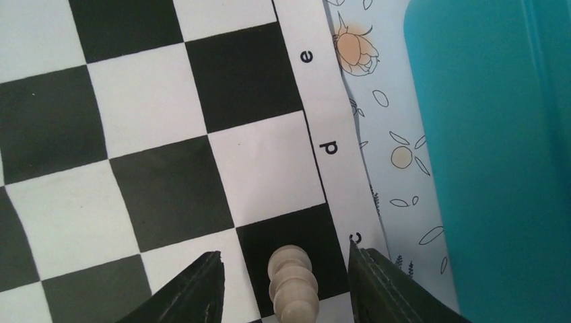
From the wrist camera view, is the teal box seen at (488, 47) on the gripper's left side? Reply YES or NO. NO
How do I reposition the tool tip sideways and up or down so it's aimed at the checkered board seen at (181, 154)? Reply in plain English. It needs 0.043 m to the left and 0.028 m up.
Forward gap along the tool axis between gripper tips and the teal box? Reply in plain English. 0.013 m.
What vertical correction in the tool frame aligns the tool tip with the teal box? Reply in plain English. 0.067 m up in the tool frame.
